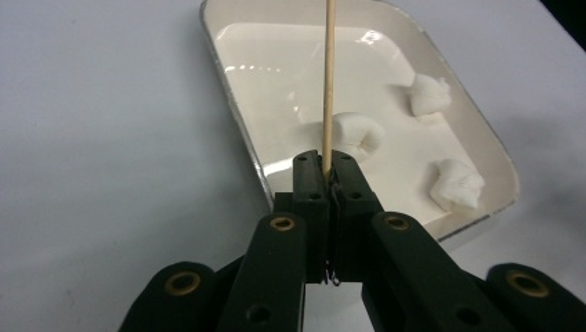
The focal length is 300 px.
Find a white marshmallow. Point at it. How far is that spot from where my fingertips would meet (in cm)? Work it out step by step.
Where the fingertips would meet: at (318, 186), depth ≈ 11.4 cm
White marshmallow: at (456, 190), depth ≈ 14.5 cm
Forward = object depth - fingertip depth = 14.5 - 11.4 = 3.1 cm
Right of the fingertips ≈ 7.0 cm
Down from the fingertips ≈ 0.4 cm
Total distance = √(forward² + right² + down²) = √(3.1² + 7.0² + 0.4²) = 7.7 cm
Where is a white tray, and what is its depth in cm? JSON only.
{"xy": [266, 32], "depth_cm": 17.1}
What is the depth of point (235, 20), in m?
0.16
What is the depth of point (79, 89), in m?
0.12
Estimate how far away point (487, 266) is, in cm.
15.3
